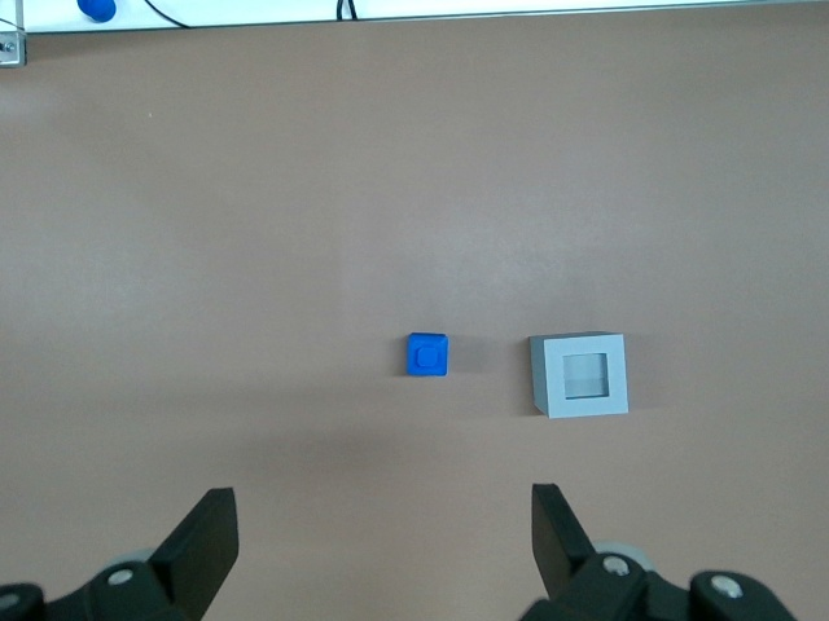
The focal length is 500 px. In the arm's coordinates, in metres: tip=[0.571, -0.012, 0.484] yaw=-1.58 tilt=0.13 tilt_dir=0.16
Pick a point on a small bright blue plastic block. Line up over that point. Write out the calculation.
Small bright blue plastic block: at (428, 352)
Spot straight below the gripper: (422, 356)
Error right in the picture ≈ 0.006 m
Error up in the picture ≈ 0.004 m
Picture right, in the arm's axes = (cos(yaw), sin(yaw)) = (cos(-1.58), sin(-1.58)) = (-0.009, -1.000)
Picture up, in the arm's axes = (-sin(yaw), cos(yaw)) = (1.000, -0.009)
Move = error right × picture right + error up × picture up = 0.006 × (-0.009, -1.000) + 0.004 × (1.000, -0.009) = (0.004, -0.006) m
Target = tip + move = (0.571, -0.012) + (0.004, -0.006) = (0.575, -0.018) m
Length of the move = √(0.004² + (-0.006)²) = 0.007 m
Lined up before moving (within 0.02 m)? 0.007 < 0.02, so yes
